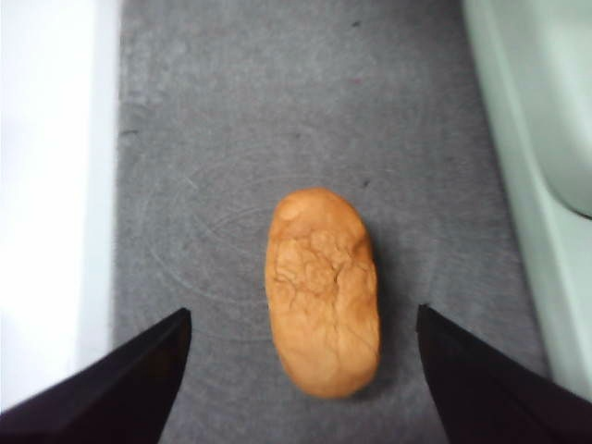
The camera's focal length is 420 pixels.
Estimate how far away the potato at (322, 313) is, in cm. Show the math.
Real size ≈ 9.1 cm
Opposite edges: (315, 188), (328, 397)
Apparent size = √((328 − 315)² + (397 − 188)²) = 209 px
Distance = focal length × real size ÷ apparent size = 420 × 9.1 ÷ 209 = 18.3 cm
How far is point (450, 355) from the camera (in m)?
0.098
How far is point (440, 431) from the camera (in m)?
0.202
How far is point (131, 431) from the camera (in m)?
0.089
